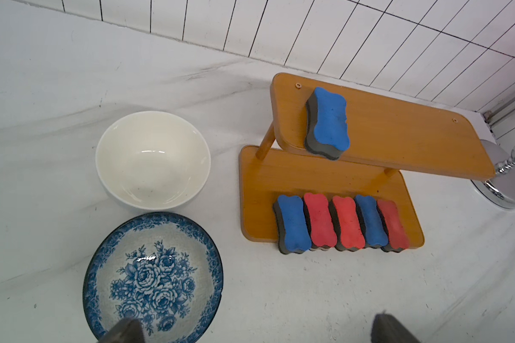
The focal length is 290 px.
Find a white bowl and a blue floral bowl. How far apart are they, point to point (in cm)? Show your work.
White bowl: at (151, 148), depth ~ 35.7 cm
Blue floral bowl: at (154, 278), depth ~ 29.7 cm
Offset in the image plane ~ 13.1 cm
Depth offset = 35.7 - 29.7 = 6.0 cm
Total distance = sqrt(offset in the image plane**2 + depth offset**2) = sqrt(13.1**2 + 6.0**2) = 14.4 cm
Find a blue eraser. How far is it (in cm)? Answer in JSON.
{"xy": [375, 233], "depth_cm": 38.7}
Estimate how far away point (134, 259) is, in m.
0.292
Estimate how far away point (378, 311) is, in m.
0.372
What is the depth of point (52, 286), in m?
0.274
